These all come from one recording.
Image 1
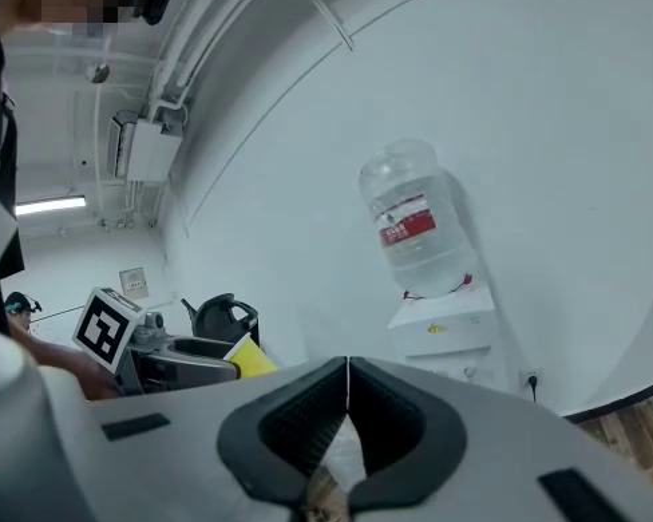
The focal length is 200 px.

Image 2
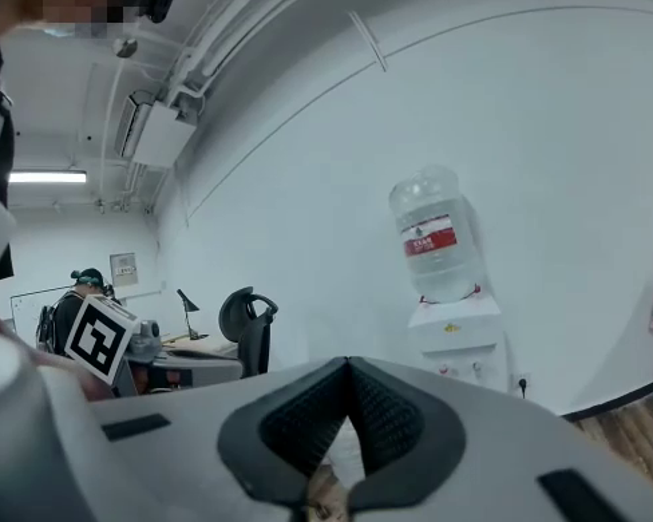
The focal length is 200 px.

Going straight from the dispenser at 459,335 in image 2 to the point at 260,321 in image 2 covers 0.644m.
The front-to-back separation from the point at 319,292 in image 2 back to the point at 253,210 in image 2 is 0.252m.
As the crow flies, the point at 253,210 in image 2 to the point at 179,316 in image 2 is 2.364m.
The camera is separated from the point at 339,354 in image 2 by 1.117m.
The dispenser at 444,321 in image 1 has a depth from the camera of 0.436m.
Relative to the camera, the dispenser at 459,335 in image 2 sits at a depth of 0.509m.
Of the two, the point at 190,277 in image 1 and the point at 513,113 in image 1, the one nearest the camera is the point at 513,113 in image 1.
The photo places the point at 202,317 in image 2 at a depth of 2.127m.
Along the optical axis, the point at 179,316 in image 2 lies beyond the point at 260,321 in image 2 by 1.966m.
